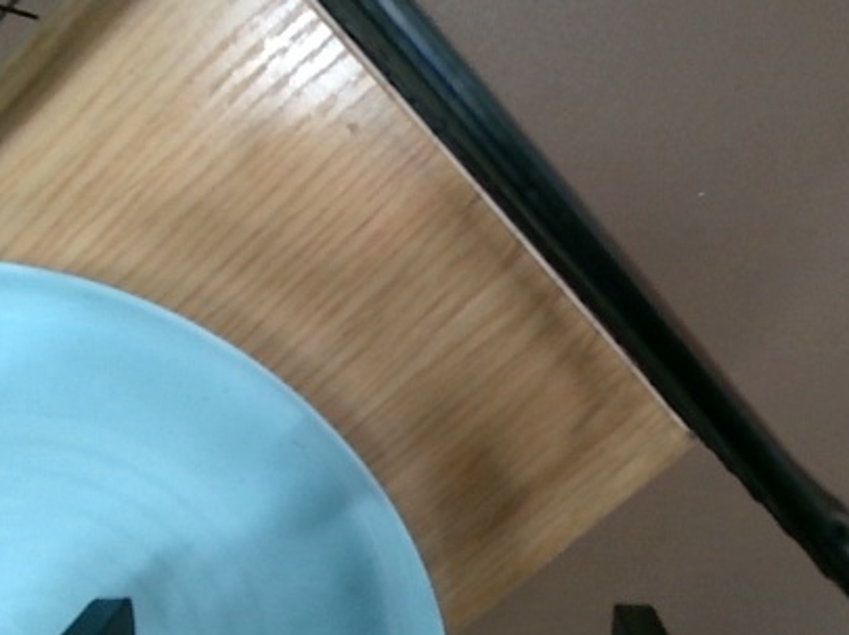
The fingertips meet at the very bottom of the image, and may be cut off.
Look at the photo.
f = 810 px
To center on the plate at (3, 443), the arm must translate left.
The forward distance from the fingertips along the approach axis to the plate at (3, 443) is 0.8 centimetres.
